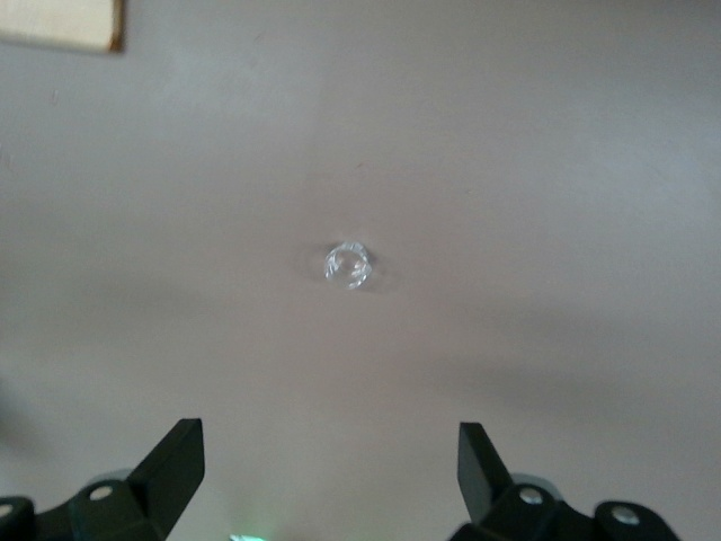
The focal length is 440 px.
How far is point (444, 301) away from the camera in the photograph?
0.539 meters

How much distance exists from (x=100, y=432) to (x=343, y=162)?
1.679 ft

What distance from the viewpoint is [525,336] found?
542 mm

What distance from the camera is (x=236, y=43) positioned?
49.0 cm

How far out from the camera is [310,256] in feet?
1.767

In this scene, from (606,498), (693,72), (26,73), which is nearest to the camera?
(693,72)

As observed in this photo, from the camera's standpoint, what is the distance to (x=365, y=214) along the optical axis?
523mm

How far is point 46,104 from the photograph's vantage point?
0.520 meters

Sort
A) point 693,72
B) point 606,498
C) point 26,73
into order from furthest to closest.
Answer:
point 606,498 → point 26,73 → point 693,72

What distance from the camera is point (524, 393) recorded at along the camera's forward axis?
559 mm

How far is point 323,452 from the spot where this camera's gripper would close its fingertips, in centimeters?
47.7

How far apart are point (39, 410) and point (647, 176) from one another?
33.49 inches

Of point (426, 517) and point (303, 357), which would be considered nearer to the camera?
point (303, 357)

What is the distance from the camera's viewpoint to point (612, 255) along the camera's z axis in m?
0.512

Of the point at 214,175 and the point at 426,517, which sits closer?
the point at 214,175

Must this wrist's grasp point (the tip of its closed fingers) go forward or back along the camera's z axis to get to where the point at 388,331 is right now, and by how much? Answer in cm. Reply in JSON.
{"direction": "forward", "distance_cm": 39.0}

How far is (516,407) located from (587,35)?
0.443m

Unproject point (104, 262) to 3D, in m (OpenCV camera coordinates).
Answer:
(-0.335, -0.013, 0.560)

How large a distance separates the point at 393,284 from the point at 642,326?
308 millimetres

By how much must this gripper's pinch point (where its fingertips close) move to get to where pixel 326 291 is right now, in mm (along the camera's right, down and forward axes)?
(-36, -36, 383)

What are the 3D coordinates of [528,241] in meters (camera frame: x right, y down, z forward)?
(0.196, -0.036, 0.516)

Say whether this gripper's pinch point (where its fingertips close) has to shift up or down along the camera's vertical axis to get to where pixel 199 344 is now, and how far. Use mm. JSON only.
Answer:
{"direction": "down", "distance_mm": 36}

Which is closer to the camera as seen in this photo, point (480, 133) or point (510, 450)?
point (480, 133)

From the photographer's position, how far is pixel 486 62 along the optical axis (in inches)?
18.76

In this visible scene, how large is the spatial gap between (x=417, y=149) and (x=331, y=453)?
1.366 ft

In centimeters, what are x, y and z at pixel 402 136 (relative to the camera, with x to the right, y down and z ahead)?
(4.5, -15.5, 50.0)

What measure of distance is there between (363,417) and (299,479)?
0.136 meters
